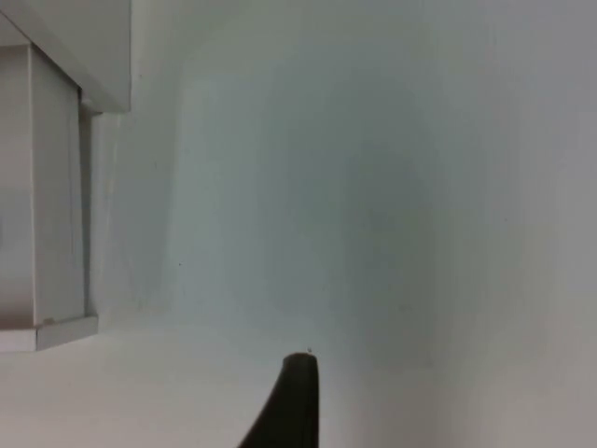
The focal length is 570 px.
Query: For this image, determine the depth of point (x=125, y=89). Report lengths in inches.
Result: 15.3 inches
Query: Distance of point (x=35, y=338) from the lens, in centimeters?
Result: 29.3 centimeters
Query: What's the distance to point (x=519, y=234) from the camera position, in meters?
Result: 0.356 meters
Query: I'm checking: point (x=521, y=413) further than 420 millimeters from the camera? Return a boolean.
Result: false
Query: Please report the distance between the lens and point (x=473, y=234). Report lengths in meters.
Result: 0.359 meters
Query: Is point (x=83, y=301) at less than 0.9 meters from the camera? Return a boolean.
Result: true
